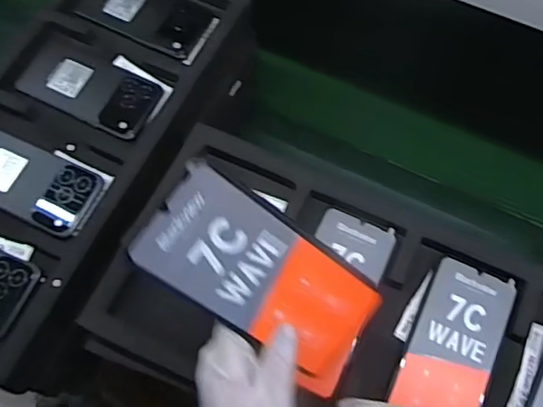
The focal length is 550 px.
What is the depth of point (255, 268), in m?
0.352
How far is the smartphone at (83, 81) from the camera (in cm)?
62.6
